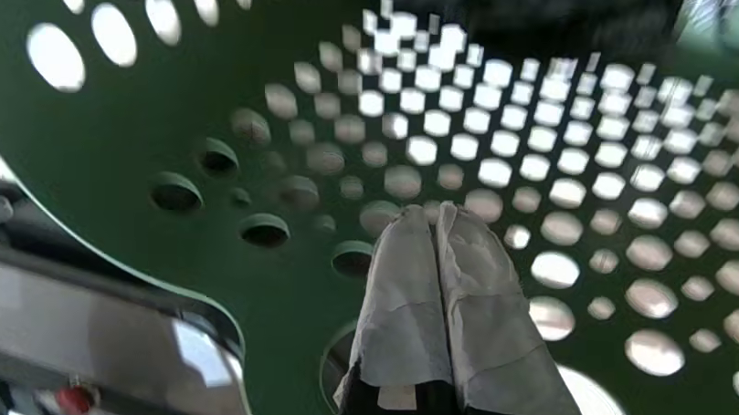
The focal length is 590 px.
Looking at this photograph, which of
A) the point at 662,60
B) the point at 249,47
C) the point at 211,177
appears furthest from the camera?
the point at 662,60

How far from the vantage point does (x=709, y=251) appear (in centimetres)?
25.5

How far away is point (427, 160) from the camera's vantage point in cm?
29.1

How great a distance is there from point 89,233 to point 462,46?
0.25 meters

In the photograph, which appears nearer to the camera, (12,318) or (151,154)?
(151,154)

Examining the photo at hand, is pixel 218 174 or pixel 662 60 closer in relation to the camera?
pixel 218 174

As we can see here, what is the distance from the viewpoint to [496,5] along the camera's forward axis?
1.258ft

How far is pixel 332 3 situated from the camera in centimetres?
37.4

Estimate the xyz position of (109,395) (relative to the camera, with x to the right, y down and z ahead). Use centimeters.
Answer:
(-18.1, 13.1, 41.3)

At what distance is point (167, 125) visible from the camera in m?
0.27

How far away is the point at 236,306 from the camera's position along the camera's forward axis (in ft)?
0.68

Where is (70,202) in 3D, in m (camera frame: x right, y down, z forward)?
(-0.109, -0.002, 0.220)

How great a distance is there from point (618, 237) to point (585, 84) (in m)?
0.13

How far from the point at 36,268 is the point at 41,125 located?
16.1 centimetres

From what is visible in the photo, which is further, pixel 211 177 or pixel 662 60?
pixel 662 60

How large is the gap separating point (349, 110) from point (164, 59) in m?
0.09

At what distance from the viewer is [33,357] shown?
41.5 centimetres

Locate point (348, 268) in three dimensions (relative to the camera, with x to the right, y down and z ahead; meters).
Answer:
(-0.008, 0.023, 0.228)

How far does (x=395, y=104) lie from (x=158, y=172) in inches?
5.21

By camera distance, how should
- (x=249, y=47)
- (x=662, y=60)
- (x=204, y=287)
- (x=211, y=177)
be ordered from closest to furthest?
1. (x=204, y=287)
2. (x=211, y=177)
3. (x=249, y=47)
4. (x=662, y=60)

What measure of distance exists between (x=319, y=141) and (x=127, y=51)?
0.300 feet

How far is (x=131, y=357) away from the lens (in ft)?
1.20

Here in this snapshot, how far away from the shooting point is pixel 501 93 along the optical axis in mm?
342
